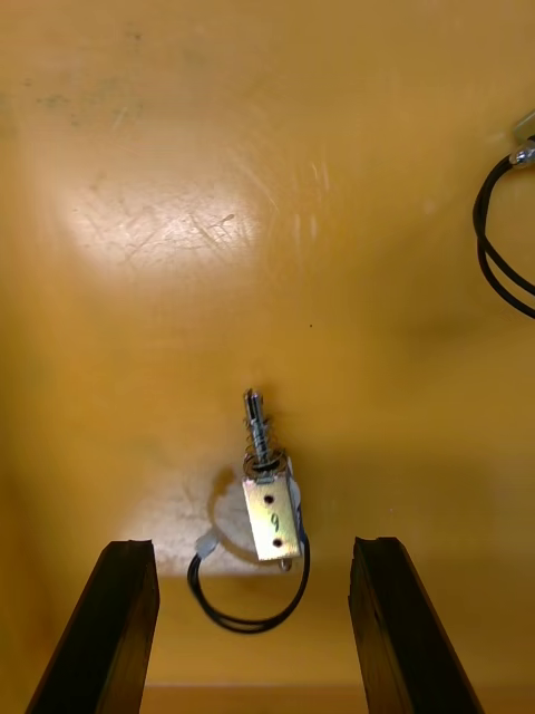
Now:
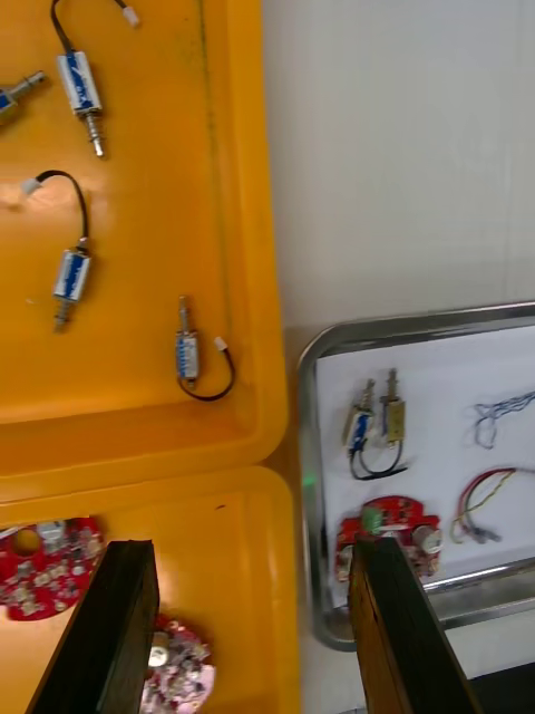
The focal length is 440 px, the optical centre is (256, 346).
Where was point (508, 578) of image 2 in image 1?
out of view
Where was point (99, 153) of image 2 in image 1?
out of view
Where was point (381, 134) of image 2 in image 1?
out of view
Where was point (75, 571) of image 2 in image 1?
out of view
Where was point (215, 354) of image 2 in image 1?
out of view
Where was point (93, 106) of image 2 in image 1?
out of view
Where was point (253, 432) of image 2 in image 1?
out of view
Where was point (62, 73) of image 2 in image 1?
out of view
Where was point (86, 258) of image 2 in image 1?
out of view
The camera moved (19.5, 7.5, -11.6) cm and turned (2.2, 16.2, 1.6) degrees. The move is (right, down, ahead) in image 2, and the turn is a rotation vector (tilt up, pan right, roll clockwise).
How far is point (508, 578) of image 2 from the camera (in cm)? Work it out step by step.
Same point in image 1: out of view, so can't triangulate
Depth ~ 36.8 cm
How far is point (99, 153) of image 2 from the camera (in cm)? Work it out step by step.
Same point in image 1: out of view, so can't triangulate
Depth ~ 25.1 cm
